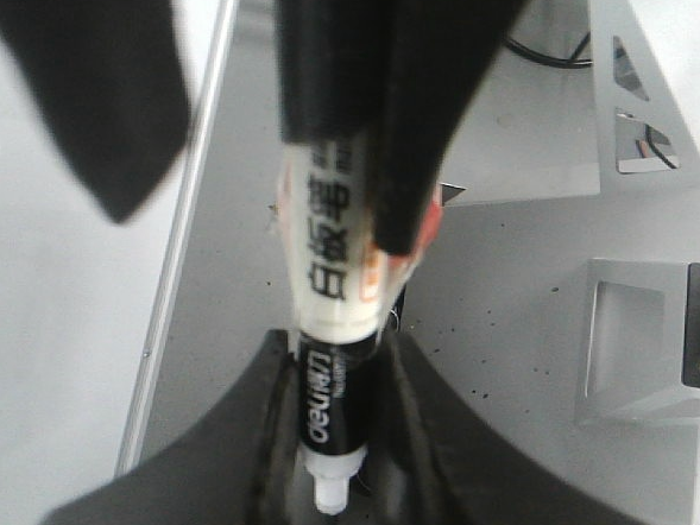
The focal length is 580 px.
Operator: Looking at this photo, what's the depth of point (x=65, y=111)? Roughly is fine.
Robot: Point (x=65, y=111) lies at roughly 7 centimetres from the camera.
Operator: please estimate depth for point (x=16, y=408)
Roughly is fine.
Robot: The distance from the camera to point (x=16, y=408) is 29 centimetres.
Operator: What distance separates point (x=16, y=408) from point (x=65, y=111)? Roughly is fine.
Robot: A string stretched from point (x=16, y=408) to point (x=65, y=111) would measure 27 centimetres.
